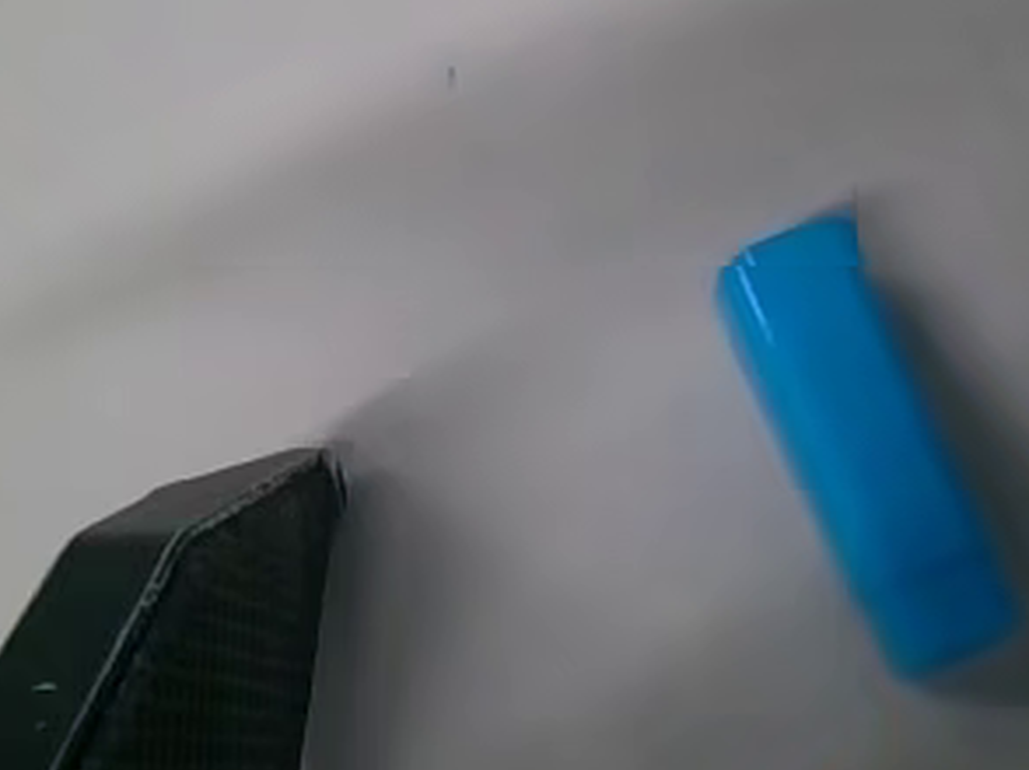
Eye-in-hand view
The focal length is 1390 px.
Q1. How wide is the bright blue cap where the fingers would close on it? Tell me briefly.
A1. Approximately 0.011 m.

Q2. I'd like the real length of the bright blue cap, please. Answer in a sentence.
A2. It comes to about 0.035 m.

Q3. How far is the bright blue cap from where the picture was taken? Tell me briefly.
A3. 0.099 m from the camera.

